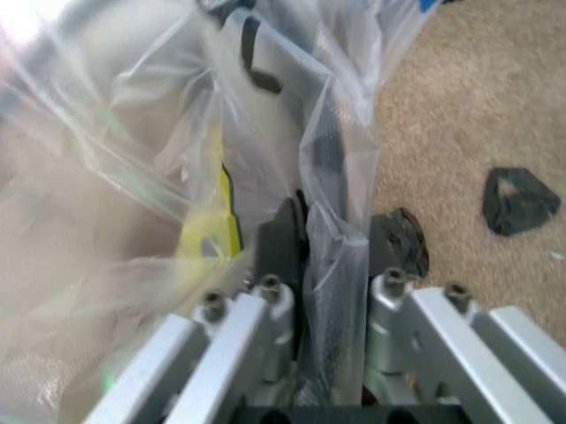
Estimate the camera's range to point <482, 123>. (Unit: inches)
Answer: 13.5 in.
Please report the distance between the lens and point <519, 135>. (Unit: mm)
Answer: 323 mm.
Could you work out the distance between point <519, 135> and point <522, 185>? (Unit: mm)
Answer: 49 mm.
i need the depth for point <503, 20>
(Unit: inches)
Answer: 14.7 in.
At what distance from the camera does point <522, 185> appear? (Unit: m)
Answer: 0.305 m.
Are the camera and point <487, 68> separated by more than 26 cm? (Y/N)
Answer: Y.
